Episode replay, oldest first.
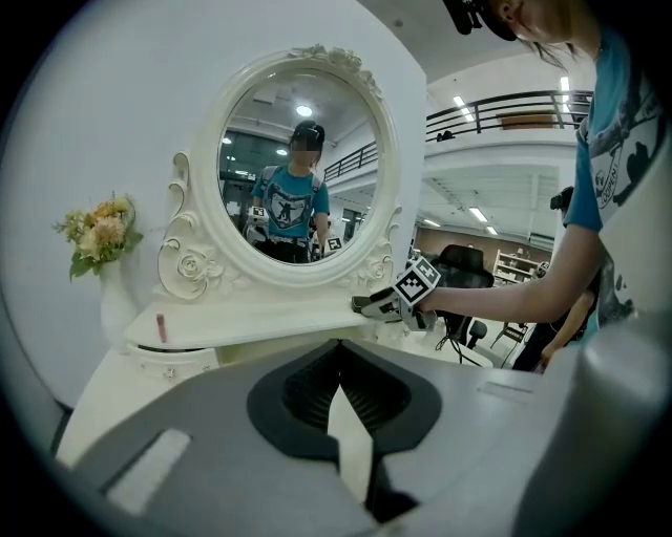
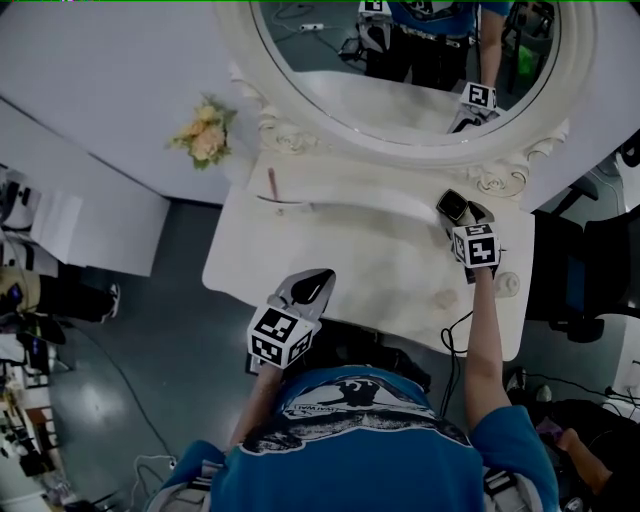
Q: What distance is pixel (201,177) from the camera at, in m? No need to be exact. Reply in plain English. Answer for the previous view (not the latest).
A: Measured from the camera, pixel (201,177) is 0.22 m away.
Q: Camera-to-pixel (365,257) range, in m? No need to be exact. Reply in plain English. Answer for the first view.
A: The distance from the camera to pixel (365,257) is 0.48 m.
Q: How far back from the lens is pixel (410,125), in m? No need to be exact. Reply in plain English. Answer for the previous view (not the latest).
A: From where the picture was taken, pixel (410,125) is about 0.45 m away.
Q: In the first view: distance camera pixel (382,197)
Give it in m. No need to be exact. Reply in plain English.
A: The z-distance from the camera to pixel (382,197) is 0.47 m.
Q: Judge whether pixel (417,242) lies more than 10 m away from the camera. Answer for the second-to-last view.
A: no
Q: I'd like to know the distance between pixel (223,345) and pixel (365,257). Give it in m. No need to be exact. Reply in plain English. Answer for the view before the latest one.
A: The distance of pixel (223,345) from pixel (365,257) is about 0.42 m.
